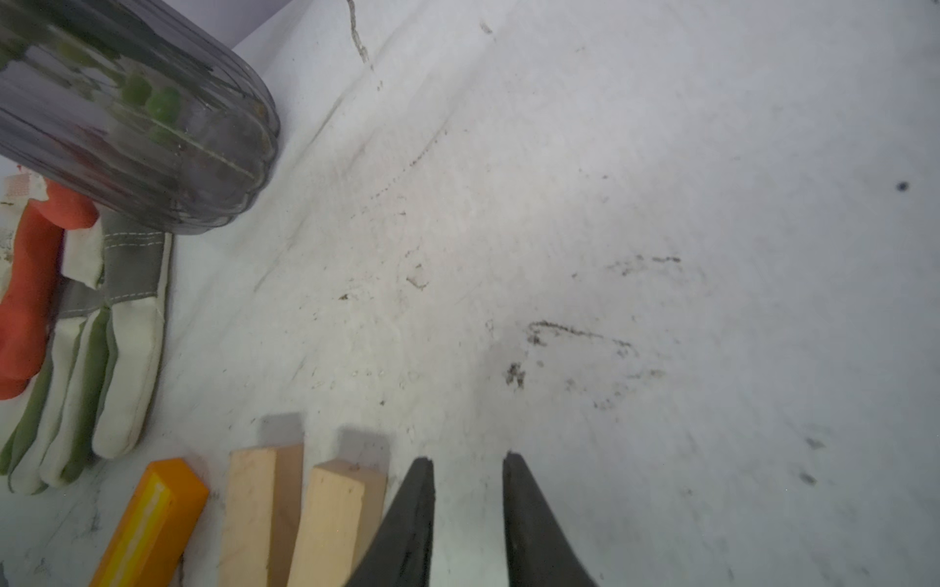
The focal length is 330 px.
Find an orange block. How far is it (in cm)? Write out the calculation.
Position in the image: (171, 494)
Edge pixels: (122, 516), (185, 545)
Apparent span = sqrt((185 - 122)**2 + (545 - 516)**2) = 69 px
Real span ~ 3.0 cm
Distance = focal length * real span / apparent span = 330 * 3.0 / 69 = 14.3 cm
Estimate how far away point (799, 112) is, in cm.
10.8
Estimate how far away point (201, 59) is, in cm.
15.3
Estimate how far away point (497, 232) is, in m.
0.134
